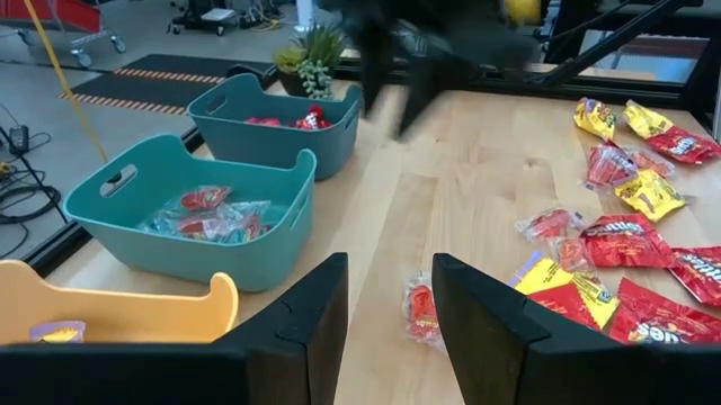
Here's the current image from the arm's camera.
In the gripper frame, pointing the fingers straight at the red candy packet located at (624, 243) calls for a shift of 242 millimetres to the right and 98 millimetres down.
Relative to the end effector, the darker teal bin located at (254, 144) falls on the left.
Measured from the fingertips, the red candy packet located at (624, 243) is 342 millimetres away.
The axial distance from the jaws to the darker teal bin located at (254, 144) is 337 millimetres.
